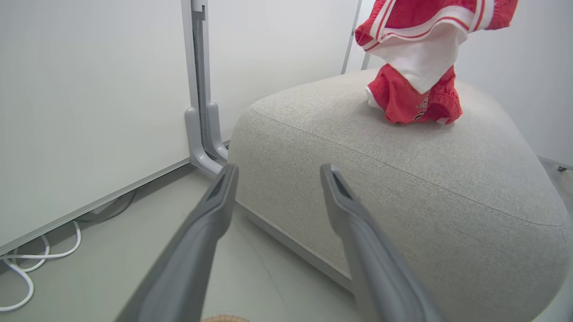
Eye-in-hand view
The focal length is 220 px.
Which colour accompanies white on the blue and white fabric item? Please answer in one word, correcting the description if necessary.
Red
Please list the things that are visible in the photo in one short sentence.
The photo shows two gripper fingers, a padded seat, a fabric item, pale panels, cables and the floor.
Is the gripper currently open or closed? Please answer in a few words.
The gripper is open.
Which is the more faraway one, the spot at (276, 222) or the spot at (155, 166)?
the spot at (155, 166)
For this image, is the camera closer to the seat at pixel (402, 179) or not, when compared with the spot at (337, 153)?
yes
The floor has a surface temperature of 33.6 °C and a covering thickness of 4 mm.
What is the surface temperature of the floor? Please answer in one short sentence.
The surface temperature of the floor is 33.6 °C.
